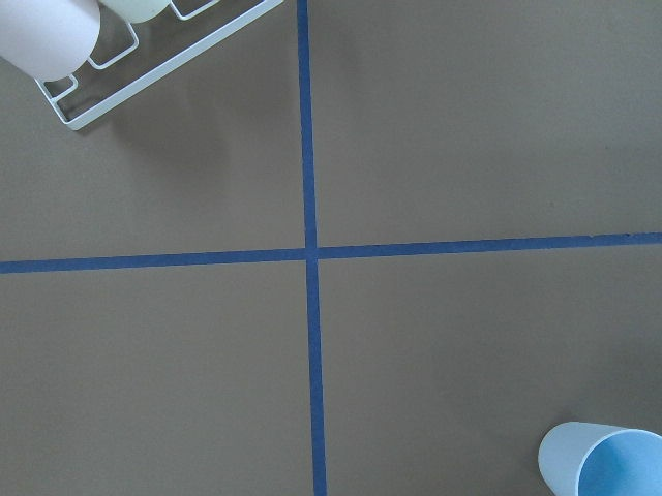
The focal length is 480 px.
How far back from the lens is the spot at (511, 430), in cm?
37.7 cm
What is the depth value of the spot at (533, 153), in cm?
41.3 cm
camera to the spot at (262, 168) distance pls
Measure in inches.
16.3 in
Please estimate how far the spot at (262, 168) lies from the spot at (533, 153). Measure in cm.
23.3 cm
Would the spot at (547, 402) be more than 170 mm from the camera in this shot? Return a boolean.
True
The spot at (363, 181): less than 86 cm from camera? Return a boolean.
True
